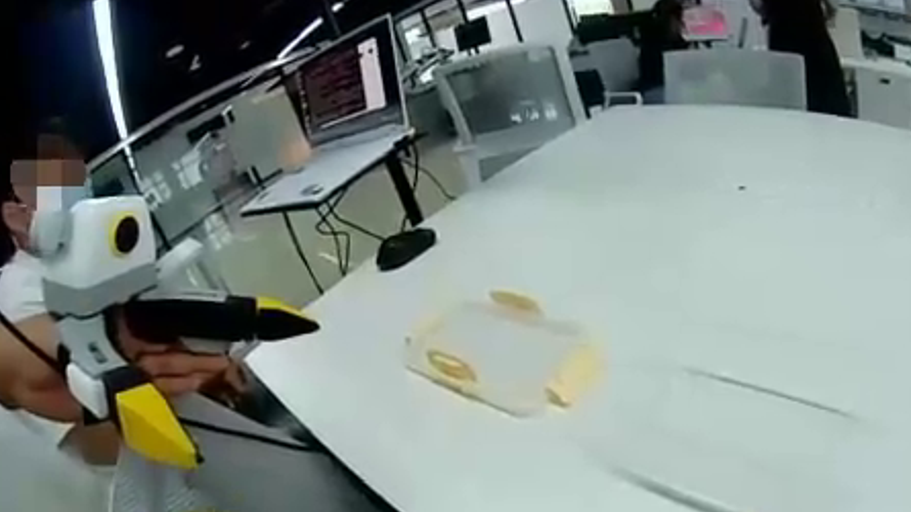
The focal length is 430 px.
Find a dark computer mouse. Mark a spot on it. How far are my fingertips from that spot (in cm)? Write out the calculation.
Where the fingertips would meet: pixel (514, 488), depth ≈ 12.8 cm
Dark computer mouse: pixel (406, 244), depth ≈ 63.2 cm
Forward = object depth - fingertip depth = 63.2 - 12.8 = 50.4 cm
Right of the fingertips ≈ -11.8 cm
Down from the fingertips ≈ -15.5 cm
Total distance = √(forward² + right² + down²) = √(50.4² + (-11.8)² + (-15.5)²) = 54.0 cm
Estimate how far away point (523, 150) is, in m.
1.35
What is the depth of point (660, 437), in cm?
27.3
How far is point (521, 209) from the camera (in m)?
0.66
